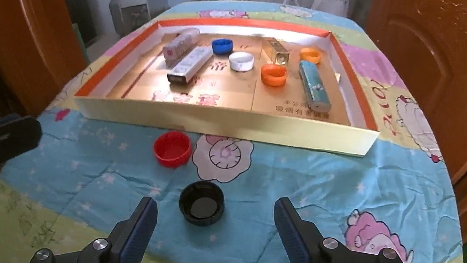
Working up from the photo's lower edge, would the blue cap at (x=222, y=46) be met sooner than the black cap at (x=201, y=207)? No.
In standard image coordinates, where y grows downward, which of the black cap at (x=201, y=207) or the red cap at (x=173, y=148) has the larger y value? The black cap.
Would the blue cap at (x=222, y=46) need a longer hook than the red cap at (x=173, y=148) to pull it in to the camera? Yes.
